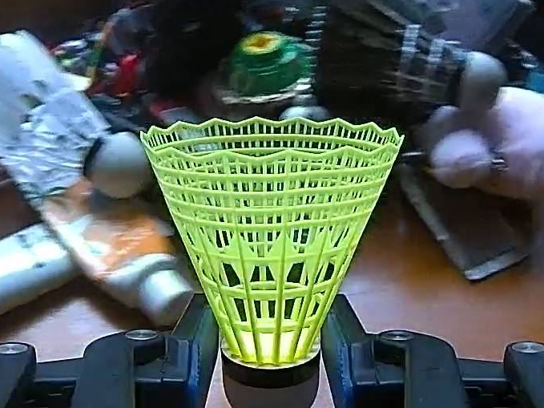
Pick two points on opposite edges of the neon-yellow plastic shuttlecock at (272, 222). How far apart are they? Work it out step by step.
Real span: about 5.6 cm
Edge pixels: (272, 121), (272, 367)
Apparent span = 367 - 121 = 246 px
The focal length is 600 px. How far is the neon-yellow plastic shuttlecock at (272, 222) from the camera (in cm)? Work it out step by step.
Depth = focal length * real span / apparent span = 600 * 5.6 / 246 = 13.7 cm
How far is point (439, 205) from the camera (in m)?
0.265
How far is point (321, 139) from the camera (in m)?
0.136
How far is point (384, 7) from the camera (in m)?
0.245
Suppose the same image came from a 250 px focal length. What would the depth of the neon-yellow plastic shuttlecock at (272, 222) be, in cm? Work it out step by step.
Depth = focal length * real span / apparent span = 250 * 5.6 / 246 = 5.7 cm
